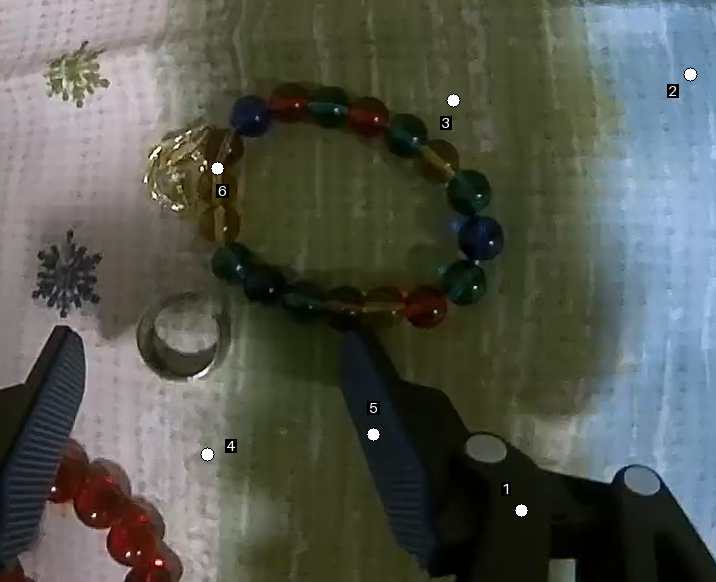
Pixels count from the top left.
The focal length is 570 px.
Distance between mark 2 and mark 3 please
distance from mark 2 to mark 3 is roughly 0.062 m
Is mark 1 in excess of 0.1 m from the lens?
No
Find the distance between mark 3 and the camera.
The scene depth at mark 3 is 0.121 m.
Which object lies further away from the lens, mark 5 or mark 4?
Comparing mark 4 and mark 5, the more distant object is mark 4.
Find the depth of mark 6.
Measured from the camera, mark 6 is 0.129 m away.
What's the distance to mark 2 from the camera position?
The camera is separated from mark 2 by 0.111 m.
